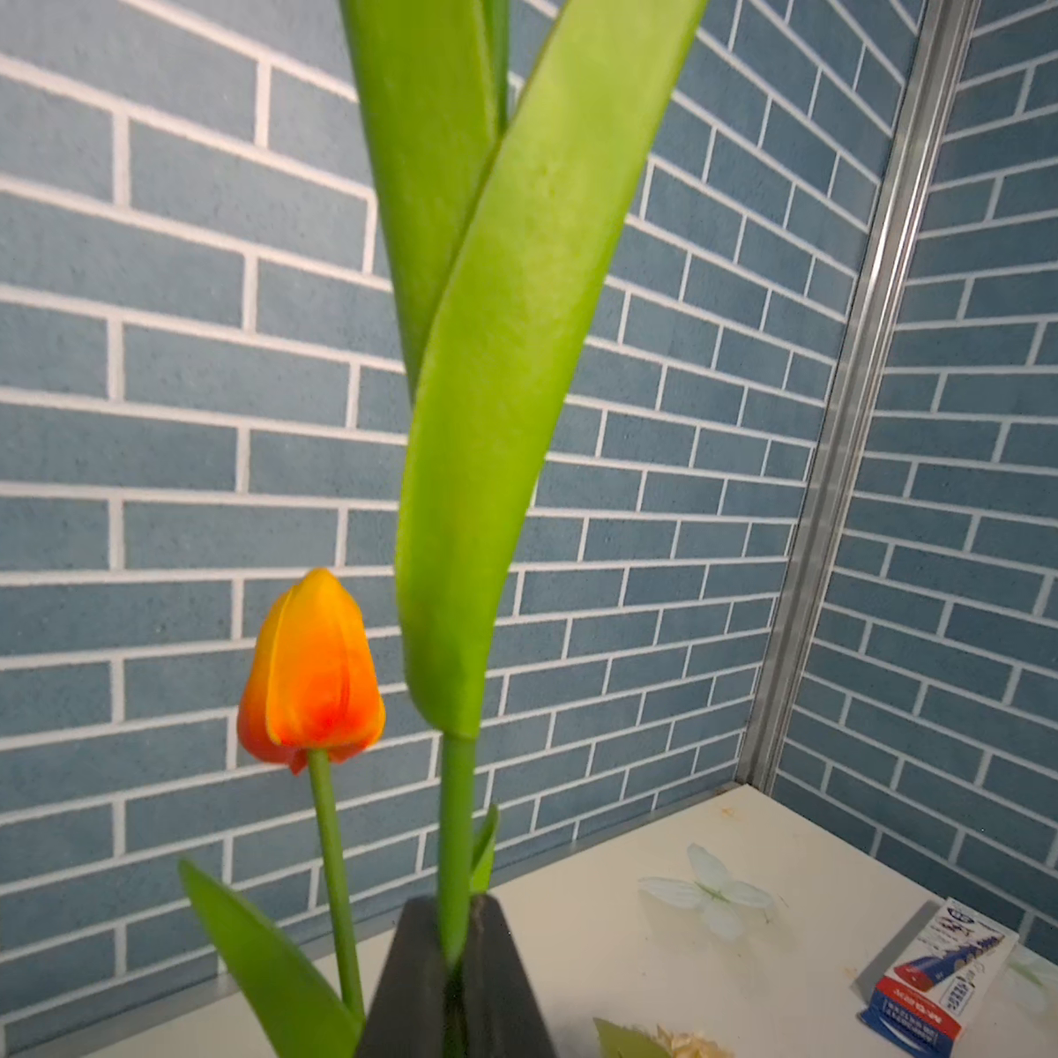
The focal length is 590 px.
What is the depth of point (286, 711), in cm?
12.8
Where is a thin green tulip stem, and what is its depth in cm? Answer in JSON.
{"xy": [459, 747], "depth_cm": 7.5}
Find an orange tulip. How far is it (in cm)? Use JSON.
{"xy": [312, 703], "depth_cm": 12.8}
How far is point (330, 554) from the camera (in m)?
0.370
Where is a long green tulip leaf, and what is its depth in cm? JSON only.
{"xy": [511, 321], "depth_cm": 6.0}
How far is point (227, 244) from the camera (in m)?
0.299
